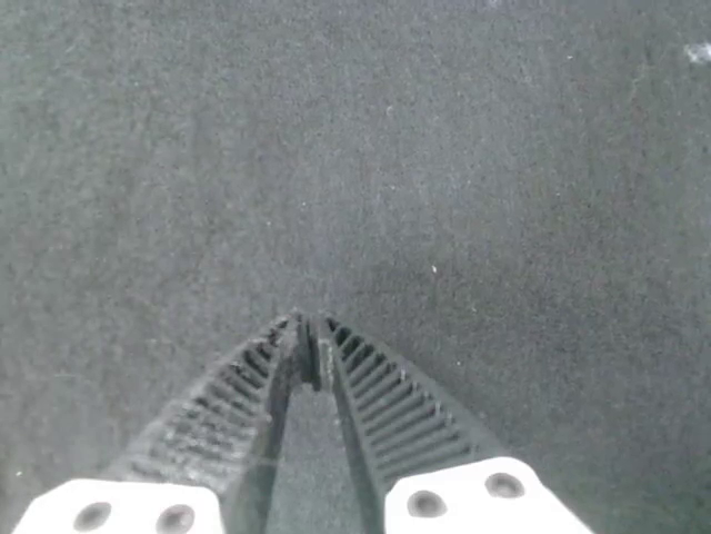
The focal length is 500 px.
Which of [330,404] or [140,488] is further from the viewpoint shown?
[330,404]

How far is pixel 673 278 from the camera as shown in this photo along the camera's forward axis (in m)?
0.151

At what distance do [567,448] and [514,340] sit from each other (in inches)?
1.33

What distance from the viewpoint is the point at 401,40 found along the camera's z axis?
155 mm

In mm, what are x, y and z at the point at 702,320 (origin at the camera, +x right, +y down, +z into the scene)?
(105, 18, 150)

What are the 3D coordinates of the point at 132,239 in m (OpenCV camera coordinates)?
(-0.063, -0.006, 0.148)

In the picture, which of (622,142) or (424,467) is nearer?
(424,467)

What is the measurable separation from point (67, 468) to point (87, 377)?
0.085 feet

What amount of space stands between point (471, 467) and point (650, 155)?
122 mm

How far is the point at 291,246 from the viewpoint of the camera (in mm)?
149

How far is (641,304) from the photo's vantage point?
5.90 inches

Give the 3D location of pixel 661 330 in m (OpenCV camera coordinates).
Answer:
(0.092, 0.021, 0.149)

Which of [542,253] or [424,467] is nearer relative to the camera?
[424,467]

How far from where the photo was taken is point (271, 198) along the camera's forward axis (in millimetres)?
150

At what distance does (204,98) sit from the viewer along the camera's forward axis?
0.152m

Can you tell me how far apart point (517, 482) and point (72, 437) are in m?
0.125

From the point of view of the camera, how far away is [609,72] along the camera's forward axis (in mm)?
155

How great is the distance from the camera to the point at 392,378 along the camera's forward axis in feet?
0.333

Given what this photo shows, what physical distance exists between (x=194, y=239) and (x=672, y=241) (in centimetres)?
14.2

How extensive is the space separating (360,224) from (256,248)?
32mm

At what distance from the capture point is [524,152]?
0.501ft
